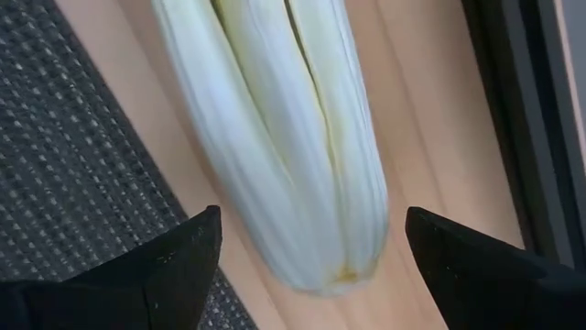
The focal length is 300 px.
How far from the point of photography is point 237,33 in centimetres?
9.3

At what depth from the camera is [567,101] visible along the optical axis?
0.133 meters

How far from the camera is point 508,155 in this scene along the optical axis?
146mm

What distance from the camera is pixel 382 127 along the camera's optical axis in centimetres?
14.2

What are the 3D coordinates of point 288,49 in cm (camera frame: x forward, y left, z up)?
(9.4, 0.0, 3.8)

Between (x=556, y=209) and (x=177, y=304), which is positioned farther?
(x=556, y=209)

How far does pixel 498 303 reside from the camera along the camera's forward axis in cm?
6.7

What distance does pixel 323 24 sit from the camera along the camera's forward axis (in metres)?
0.097

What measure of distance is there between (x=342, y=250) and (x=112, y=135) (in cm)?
11.1

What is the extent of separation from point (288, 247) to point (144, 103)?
89 mm

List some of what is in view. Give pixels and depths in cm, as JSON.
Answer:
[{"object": "leek", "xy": [284, 137], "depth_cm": 9.6}]

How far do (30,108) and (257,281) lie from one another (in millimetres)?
130

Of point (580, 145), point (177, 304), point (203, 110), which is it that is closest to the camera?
point (177, 304)

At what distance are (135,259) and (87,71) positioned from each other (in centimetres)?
10.0

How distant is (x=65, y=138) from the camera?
0.130 meters

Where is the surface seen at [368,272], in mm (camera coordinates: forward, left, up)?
(104, -28, -37)

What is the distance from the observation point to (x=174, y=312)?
0.070m

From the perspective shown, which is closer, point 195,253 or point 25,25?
point 195,253
